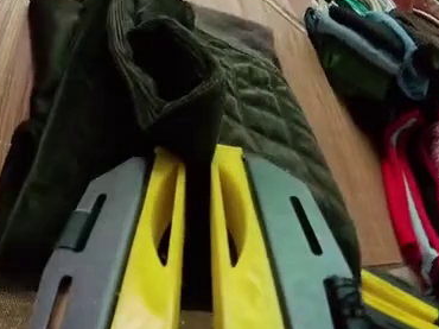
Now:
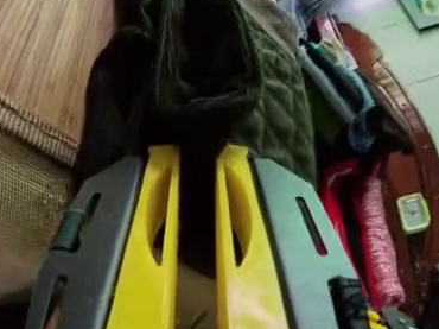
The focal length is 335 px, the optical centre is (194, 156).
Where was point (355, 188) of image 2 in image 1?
[422, 138]
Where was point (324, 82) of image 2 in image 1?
[355, 39]
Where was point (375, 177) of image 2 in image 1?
out of view
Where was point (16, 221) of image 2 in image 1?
out of view
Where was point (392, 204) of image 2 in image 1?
out of view
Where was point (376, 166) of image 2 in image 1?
out of view
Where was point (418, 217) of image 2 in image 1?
out of view
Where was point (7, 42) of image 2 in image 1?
out of view
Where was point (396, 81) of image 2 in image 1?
out of view
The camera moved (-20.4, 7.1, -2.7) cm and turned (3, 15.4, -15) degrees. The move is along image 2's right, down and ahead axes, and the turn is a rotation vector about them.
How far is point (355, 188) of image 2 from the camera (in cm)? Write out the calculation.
Match in image 1: (422, 138)
Lens distortion: too large to triangulate
Depth ≈ 174.9 cm
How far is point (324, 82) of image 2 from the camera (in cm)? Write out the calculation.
Match in image 1: (355, 39)
Lens distortion: too large to triangulate
Depth ≈ 153.0 cm
